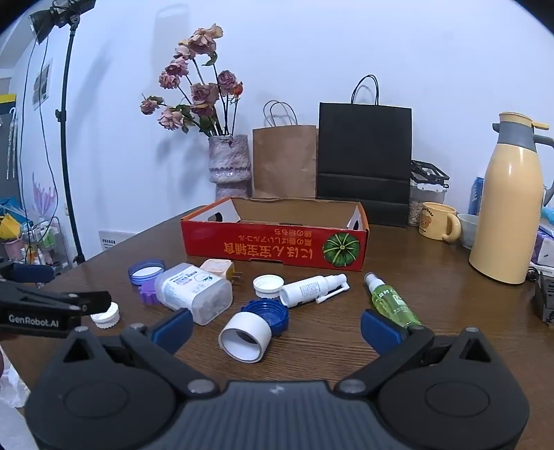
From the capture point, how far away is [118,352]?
69mm

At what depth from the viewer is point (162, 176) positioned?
948mm

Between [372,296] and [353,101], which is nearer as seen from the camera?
[372,296]

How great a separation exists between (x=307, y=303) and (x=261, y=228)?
0.150 m

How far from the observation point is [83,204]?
1174mm

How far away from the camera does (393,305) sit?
265 millimetres

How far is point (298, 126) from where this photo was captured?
2.252 feet

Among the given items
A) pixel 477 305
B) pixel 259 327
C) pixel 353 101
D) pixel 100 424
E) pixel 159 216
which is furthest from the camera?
pixel 159 216

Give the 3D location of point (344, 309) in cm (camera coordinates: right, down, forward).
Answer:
(8.4, 7.4, 31.3)

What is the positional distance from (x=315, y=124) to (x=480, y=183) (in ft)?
1.798

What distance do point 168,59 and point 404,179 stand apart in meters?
0.974

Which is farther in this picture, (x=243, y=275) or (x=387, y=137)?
(x=387, y=137)

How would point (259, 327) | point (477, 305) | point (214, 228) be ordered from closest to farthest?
point (259, 327), point (477, 305), point (214, 228)

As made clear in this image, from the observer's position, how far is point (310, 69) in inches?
25.68

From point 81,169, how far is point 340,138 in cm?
137.4

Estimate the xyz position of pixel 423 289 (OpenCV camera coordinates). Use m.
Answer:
(0.223, 0.060, 0.347)

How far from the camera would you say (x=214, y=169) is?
2.412ft

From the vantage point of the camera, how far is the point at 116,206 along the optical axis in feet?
3.572

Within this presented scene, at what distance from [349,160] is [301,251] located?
0.355 metres

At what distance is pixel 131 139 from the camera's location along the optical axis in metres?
0.927

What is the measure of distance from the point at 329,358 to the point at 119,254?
0.484 metres

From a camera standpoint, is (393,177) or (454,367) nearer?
(454,367)

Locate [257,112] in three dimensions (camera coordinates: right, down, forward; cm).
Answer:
(-6.9, -45.0, 75.4)
